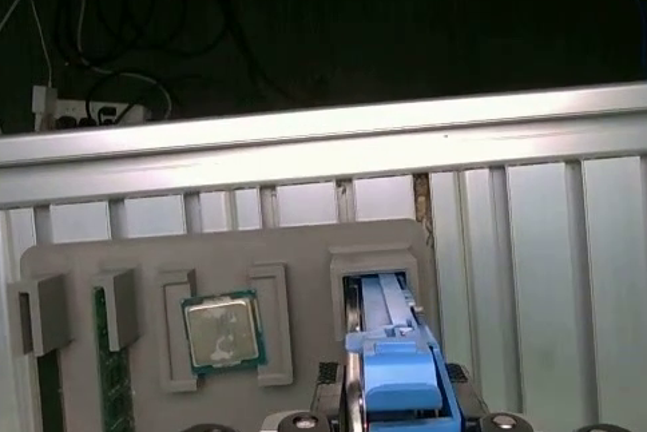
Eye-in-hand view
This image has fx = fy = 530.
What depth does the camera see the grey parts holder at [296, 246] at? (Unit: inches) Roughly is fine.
11 inches
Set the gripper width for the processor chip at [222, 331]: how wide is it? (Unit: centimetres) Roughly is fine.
4 centimetres
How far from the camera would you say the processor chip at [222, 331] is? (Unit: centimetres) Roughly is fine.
26 centimetres
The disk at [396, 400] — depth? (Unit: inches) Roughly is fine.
5 inches
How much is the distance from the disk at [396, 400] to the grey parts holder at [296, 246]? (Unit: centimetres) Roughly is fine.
15 centimetres
